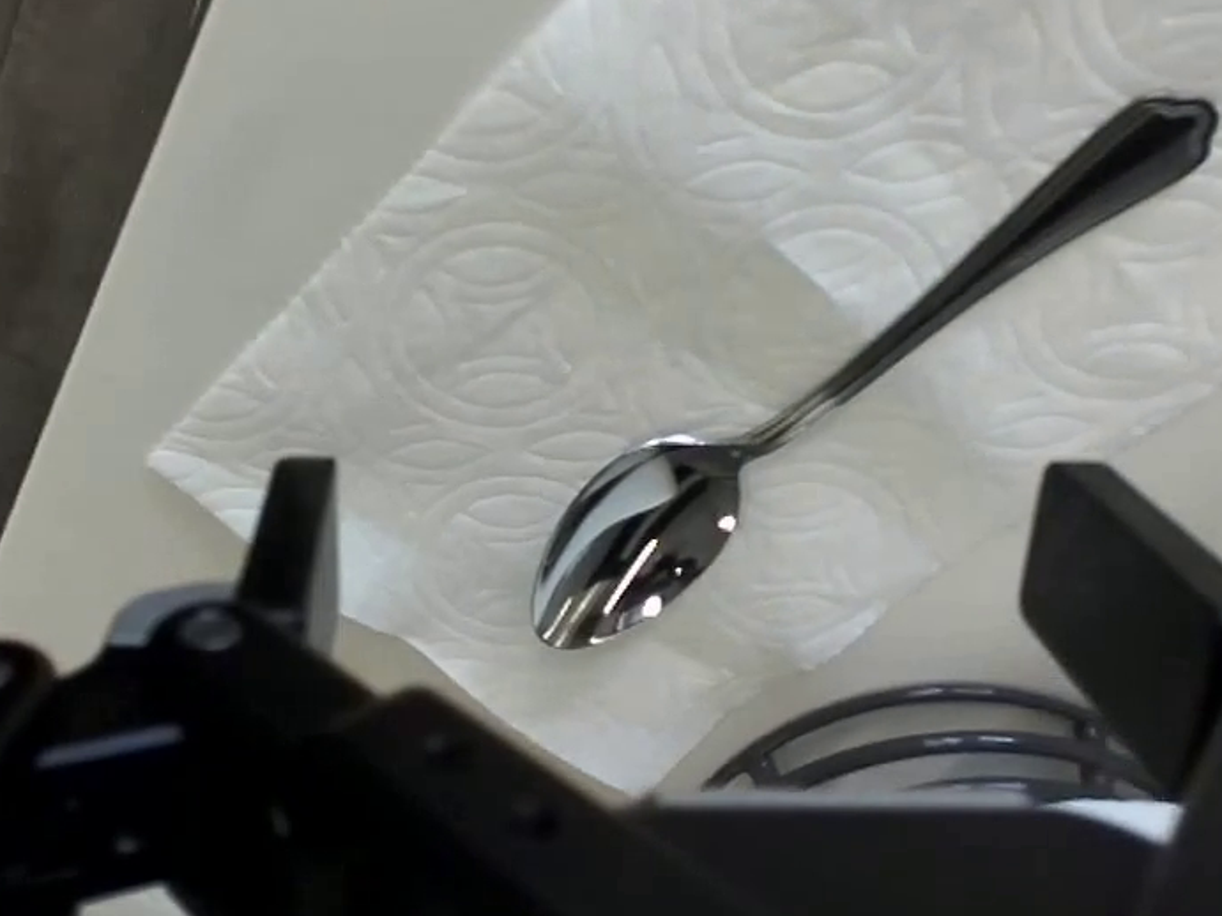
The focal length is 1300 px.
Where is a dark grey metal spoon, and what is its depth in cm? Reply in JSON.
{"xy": [644, 543], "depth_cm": 32.8}
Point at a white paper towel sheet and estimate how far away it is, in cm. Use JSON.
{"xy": [515, 294], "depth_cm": 30.1}
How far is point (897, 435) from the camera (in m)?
0.316
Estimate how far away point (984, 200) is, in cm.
28.1
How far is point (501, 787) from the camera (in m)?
0.088
